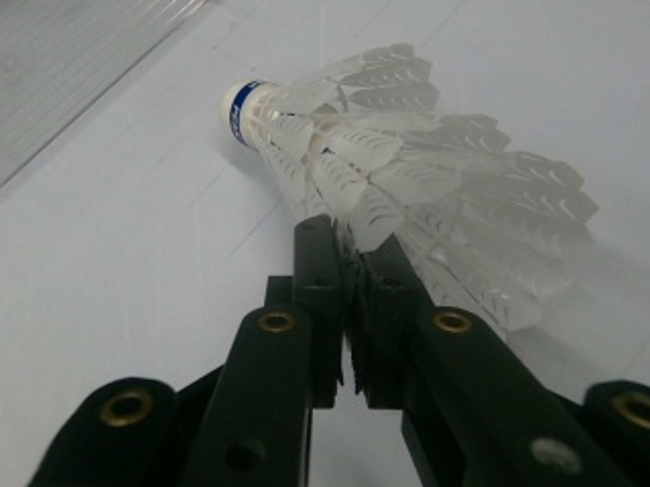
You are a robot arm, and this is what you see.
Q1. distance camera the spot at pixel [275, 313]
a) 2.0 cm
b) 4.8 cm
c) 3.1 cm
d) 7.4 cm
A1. d) 7.4 cm

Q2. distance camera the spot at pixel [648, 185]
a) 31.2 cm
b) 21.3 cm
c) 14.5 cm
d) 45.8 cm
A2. c) 14.5 cm

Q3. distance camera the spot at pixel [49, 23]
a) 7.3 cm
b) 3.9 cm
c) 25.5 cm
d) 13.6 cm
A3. c) 25.5 cm

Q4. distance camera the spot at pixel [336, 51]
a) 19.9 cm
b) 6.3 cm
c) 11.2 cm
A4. a) 19.9 cm

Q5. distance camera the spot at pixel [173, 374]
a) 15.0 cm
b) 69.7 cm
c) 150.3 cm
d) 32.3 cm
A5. a) 15.0 cm

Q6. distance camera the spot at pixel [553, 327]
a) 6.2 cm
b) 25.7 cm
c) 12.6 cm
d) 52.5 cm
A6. c) 12.6 cm

